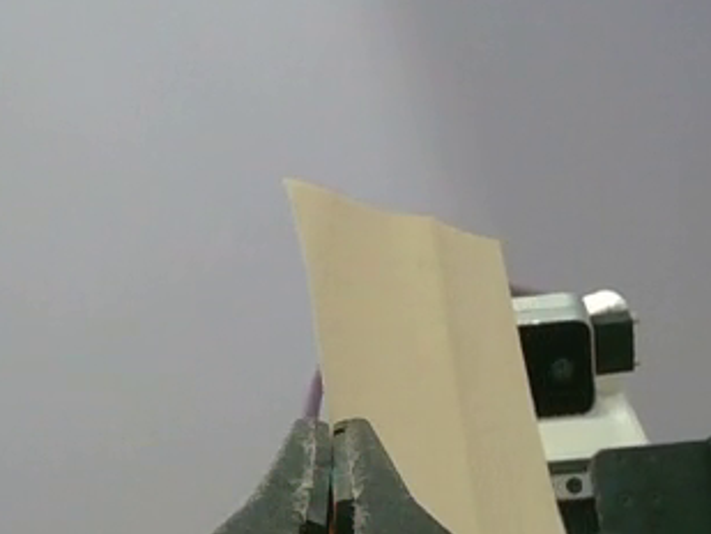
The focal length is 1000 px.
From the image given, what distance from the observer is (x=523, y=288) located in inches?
35.32

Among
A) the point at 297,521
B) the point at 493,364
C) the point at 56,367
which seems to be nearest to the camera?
the point at 297,521

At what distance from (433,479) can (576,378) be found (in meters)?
0.20

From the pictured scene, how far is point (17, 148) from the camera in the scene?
2.863ft

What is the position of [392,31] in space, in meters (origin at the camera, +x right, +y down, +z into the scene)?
(0.032, -0.207, 0.899)

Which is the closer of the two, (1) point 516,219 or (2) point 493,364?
(2) point 493,364

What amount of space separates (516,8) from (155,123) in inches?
13.26

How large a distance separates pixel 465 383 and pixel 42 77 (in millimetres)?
758

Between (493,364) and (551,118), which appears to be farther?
(551,118)

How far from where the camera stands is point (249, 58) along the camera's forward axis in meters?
0.89

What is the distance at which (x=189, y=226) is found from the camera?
0.89 m

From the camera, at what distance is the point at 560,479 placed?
35.4cm

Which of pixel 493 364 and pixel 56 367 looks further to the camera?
pixel 56 367

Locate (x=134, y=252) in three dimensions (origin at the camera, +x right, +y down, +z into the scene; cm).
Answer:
(-19.6, -1.2, 88.3)

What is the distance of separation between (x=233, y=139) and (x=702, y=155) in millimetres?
429

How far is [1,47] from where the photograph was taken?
0.87 metres

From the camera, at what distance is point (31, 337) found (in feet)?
2.88

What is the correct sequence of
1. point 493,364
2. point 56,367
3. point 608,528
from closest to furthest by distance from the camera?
point 493,364 → point 608,528 → point 56,367

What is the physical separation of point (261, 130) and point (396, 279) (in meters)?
0.72

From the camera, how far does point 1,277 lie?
873mm

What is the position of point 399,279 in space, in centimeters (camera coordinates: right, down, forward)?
(0.8, 0.3, 19.1)

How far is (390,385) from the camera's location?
176 mm

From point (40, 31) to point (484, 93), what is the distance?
392 mm
